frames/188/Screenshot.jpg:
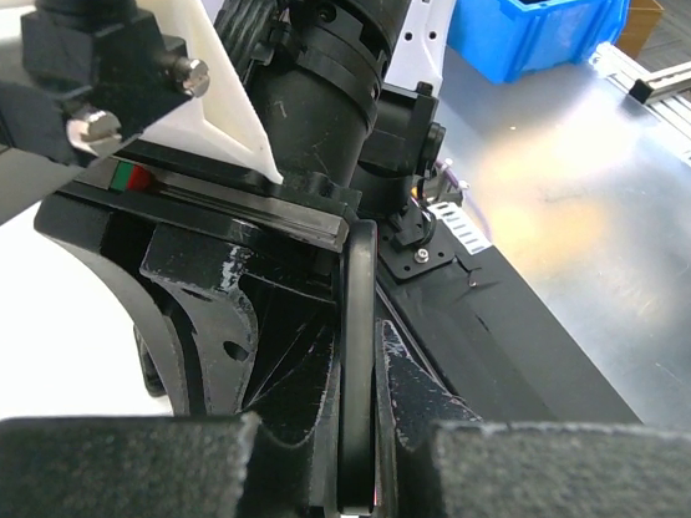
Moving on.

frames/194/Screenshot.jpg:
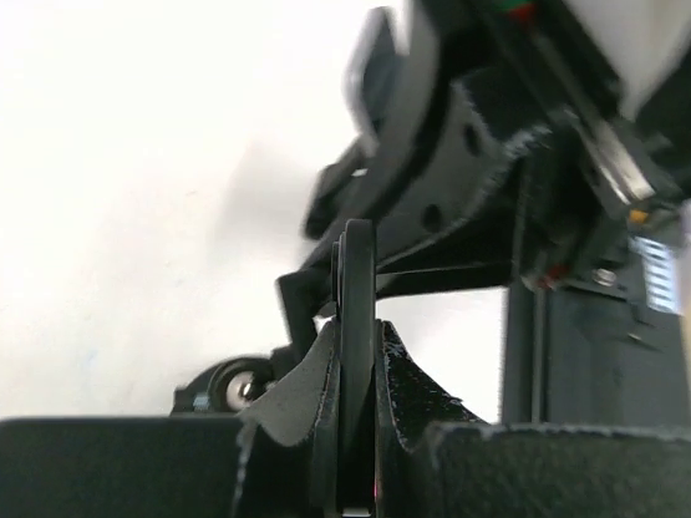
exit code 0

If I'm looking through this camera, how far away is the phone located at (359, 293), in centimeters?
~11.6 cm

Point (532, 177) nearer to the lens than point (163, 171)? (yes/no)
Yes

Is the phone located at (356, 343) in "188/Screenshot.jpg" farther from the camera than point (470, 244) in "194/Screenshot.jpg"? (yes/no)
No

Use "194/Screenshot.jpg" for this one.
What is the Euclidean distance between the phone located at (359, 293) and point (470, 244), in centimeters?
~6.2 cm

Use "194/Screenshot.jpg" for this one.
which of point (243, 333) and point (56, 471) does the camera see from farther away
Point (243, 333)

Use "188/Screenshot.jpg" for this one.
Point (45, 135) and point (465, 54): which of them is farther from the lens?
Point (465, 54)

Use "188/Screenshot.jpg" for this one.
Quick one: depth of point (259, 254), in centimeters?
~11.7 cm

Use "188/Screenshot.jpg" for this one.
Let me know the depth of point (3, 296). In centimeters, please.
~41.2 cm

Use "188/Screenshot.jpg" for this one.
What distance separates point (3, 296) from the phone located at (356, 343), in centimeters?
~41.8 cm

